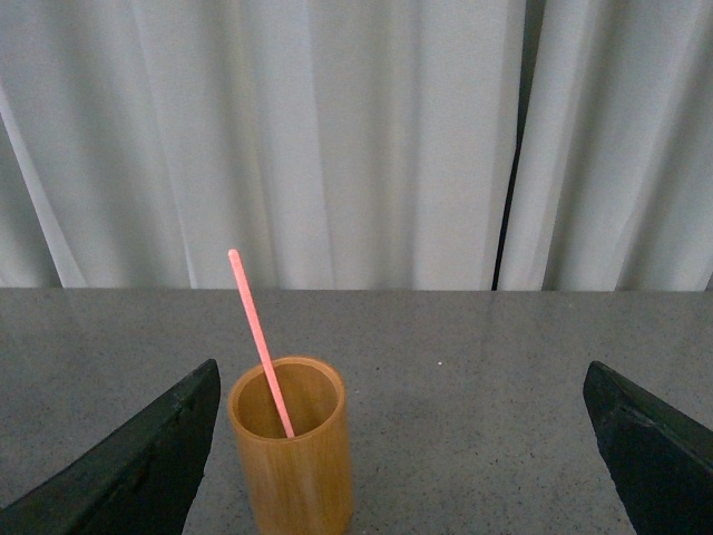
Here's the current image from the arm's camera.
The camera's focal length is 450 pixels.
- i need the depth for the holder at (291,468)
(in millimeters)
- 265 millimeters or so.
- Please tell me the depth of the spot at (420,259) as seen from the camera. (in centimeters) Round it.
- Approximately 63 centimeters.
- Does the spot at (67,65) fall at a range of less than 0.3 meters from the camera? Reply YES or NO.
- NO.
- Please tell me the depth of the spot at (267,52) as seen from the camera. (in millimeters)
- Its depth is about 502 millimeters.
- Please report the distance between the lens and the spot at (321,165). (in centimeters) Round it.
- The camera is 55 centimeters from the spot at (321,165).
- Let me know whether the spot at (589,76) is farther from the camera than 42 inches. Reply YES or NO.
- NO.
